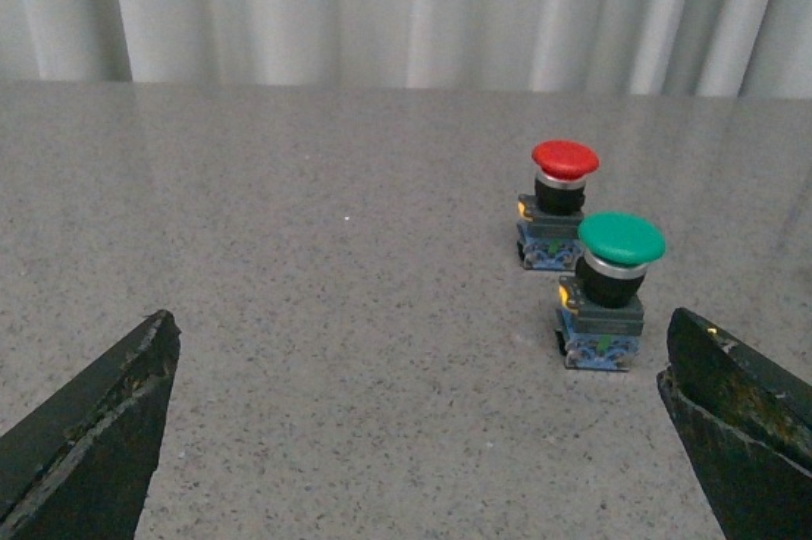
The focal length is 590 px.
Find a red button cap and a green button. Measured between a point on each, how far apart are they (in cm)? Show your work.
Red button cap: pixel (564, 159), depth ≈ 33.6 cm
Green button: pixel (620, 238), depth ≈ 26.5 cm
Gap across the image ≈ 4.1 cm
Depth gap = 33.6 − 26.5 = 7.1 cm
Distance = √(gap across the image² + depth gap²) = √(4.1² + 7.1²) = 8.2 cm
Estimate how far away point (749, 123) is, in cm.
58.6
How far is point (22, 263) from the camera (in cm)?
36.2
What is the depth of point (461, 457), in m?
0.25
